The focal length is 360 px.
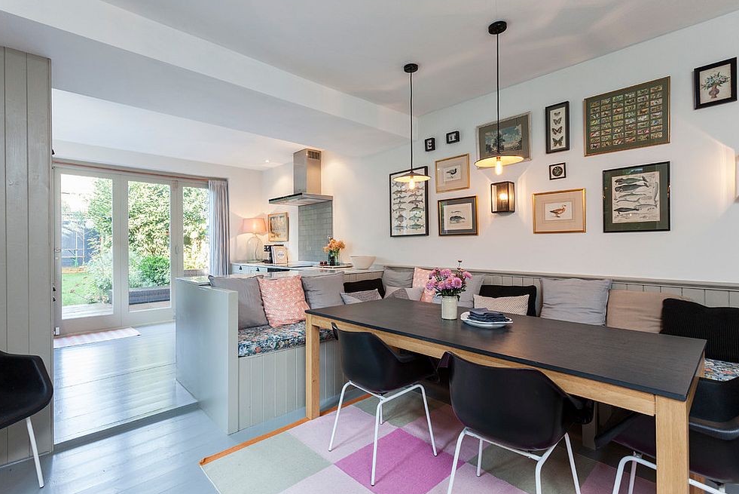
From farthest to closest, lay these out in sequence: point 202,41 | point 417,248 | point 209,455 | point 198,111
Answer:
point 417,248, point 198,111, point 202,41, point 209,455

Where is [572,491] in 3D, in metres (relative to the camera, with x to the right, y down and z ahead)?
(0.97, 1.17, 1.75)

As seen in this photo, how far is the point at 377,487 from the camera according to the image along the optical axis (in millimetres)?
1795

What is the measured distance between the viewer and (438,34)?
2541mm

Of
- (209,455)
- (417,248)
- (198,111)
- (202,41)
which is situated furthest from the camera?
(417,248)

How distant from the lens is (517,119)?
3.35 meters

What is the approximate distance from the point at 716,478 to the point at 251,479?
6.30ft

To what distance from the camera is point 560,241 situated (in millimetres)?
3116

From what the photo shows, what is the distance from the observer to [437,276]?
217 centimetres

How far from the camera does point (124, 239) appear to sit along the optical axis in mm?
5382

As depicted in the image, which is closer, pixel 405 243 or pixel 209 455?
pixel 209 455

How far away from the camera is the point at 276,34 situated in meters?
2.49

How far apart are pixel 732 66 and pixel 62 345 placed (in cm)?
688

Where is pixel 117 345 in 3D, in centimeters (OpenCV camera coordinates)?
(-312, 121, 447)

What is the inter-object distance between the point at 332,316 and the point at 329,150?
2.75 m

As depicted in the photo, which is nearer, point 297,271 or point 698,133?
point 698,133

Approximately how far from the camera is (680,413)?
3.58ft

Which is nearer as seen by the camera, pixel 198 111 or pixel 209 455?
pixel 209 455

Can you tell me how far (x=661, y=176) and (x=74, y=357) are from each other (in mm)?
5768

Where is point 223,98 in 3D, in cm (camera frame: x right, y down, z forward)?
(-118, -120, 292)

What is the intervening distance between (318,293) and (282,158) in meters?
3.37

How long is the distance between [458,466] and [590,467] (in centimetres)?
69

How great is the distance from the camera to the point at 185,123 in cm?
423
